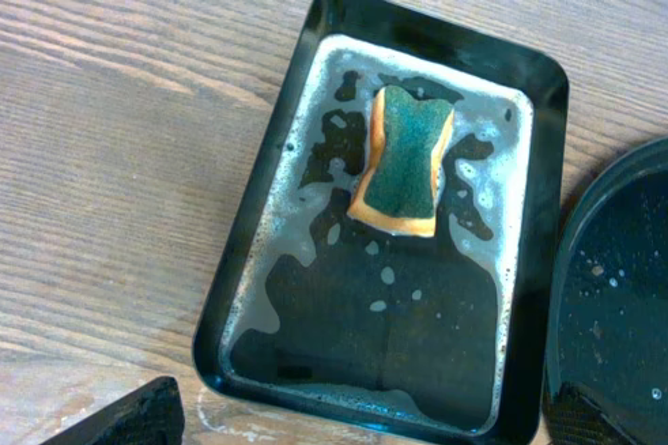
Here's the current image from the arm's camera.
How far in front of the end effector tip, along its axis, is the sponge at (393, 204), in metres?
0.183 metres.
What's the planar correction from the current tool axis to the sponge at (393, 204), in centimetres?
Right: 1.6 centimetres; down: 2.4 centimetres.
